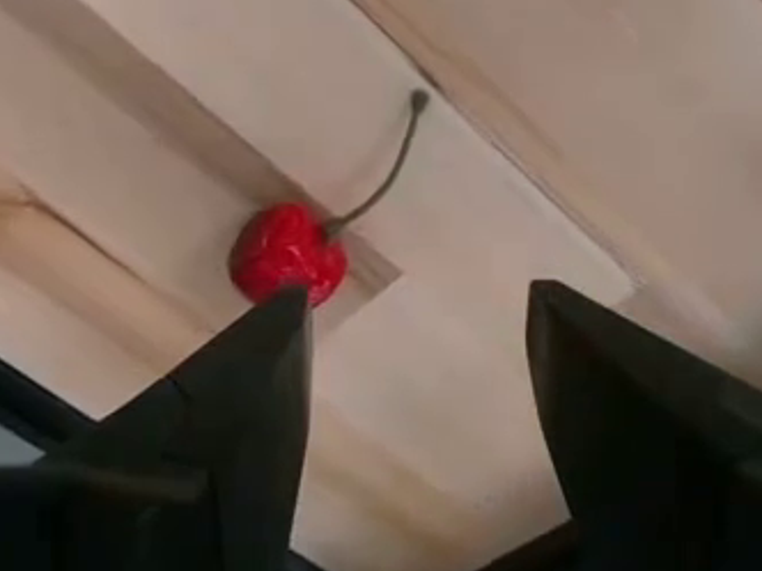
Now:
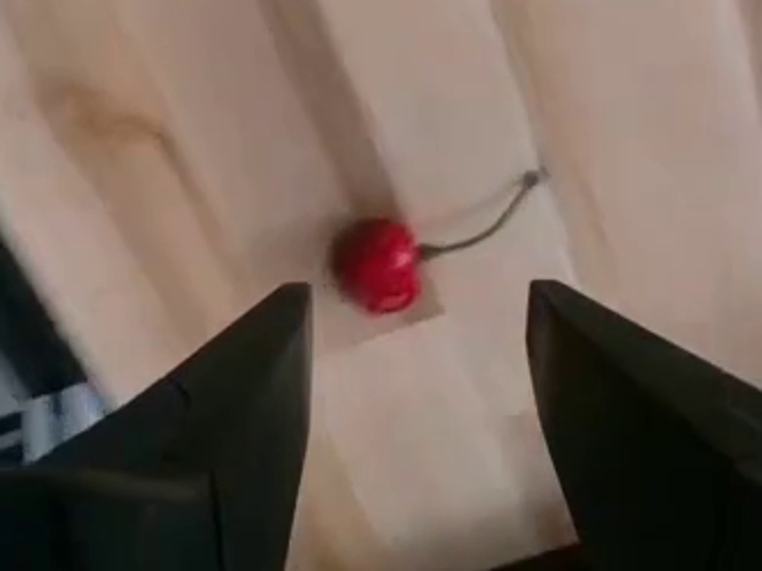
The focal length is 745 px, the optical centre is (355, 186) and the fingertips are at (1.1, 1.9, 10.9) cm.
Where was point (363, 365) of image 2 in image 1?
[348, 348]
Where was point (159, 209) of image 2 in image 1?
[70, 267]
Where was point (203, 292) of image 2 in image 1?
[153, 329]
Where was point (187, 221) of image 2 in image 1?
[102, 269]
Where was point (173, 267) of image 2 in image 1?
[114, 315]
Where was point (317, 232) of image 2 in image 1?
[228, 237]
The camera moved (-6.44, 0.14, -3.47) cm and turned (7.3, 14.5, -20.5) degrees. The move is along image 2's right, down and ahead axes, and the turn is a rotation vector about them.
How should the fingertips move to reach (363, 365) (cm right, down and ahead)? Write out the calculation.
Match in image 1: (348, 348)
Lens distortion: small
With the camera's turn undone = (348, 348) rotated by (-7.3, -14.5, 20.5) degrees = (75, 410)
Disparity in x = 75 − 363 = -288 px
Pixels from centre = 75 − 355 = -280 px
Depth = (focal length × move right − pixels from centre × move ahead) ÷ disparity = (745 × (-6.44) − (-280) × (-3.47)) ÷ (-288) = (-4797.8 − 971.6) ÷ (-288) = -5769.4 ÷ (-288) = 20.0 cm
Right of the camera = (x − centre x) × depth ÷ focal length = (363 − 355) × 20.0 ÷ 745 = 0.2 cm
Down from the camera = (y − centre y) × depth ÷ focal length = (365 − 186) × 20.0 ÷ 745 = 4.8 cm
Offset = (right, down, depth) − fingertips = (0.2, 4.8, 20.0) − (1.1, 1.9, 10.9) = (-0.9, 2.9, 9.1) cm
Between the fingers? no
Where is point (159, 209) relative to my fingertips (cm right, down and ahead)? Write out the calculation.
Match in image 1: (70, 267)
Lens distortion: small
With the camera's turn undone = (70, 267) rotated by (-7.3, -14.5, 20.5) degrees = (-209, 222)
Disparity in x = -209 − 159 = -368 px
Pixels from centre = -209 − 355 = -564 px
Depth = (focal length × move right − pixels from centre × move ahead) ÷ disparity = (745 × (-6.44) − (-564) × (-3.47)) ÷ (-368) = (-4797.8 − 1957.08) ÷ (-368) = -6754.88 ÷ (-368) = 18.4 cm
Right of the camera = (x − centre x) × depth ÷ focal length = (159 − 355) × 18.4 ÷ 745 = -4.8 cm
Down from the camera = (y − centre y) × depth ÷ focal length = (209 − 186) × 18.4 ÷ 745 = 0.6 cm
Offset = (right, down, depth) − fingertips = (-4.8, 0.6, 18.4) − (1.1, 1.9, 10.9) = (-5.9, -1.3, 7.5) cm
Between the fingers? no
